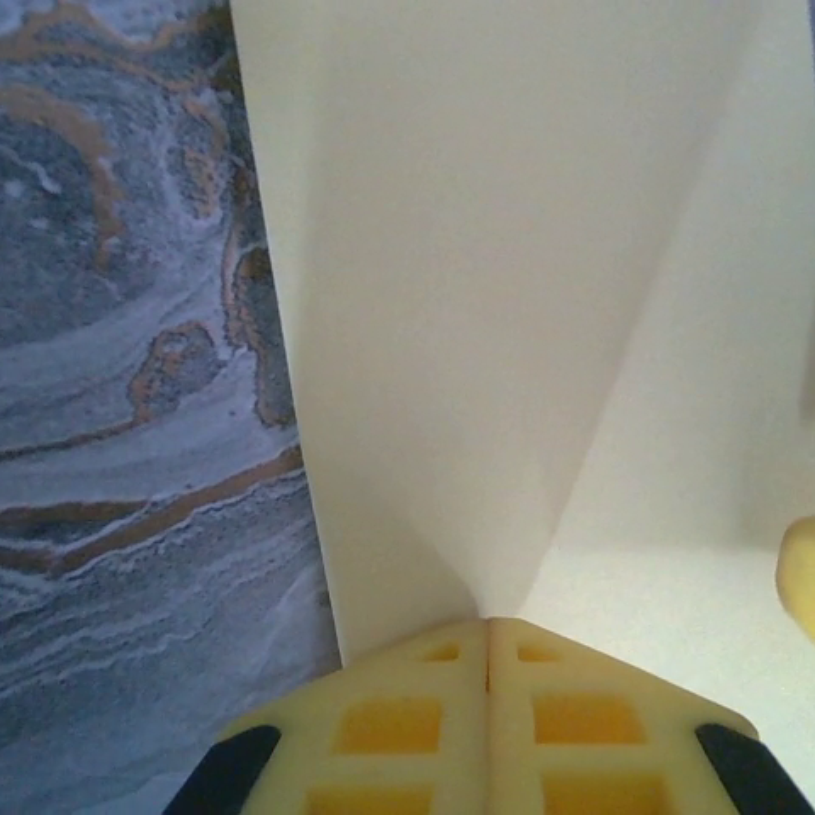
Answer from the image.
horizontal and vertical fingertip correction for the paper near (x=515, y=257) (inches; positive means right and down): [+0.1, -2.1]
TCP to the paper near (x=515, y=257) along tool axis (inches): 0.6
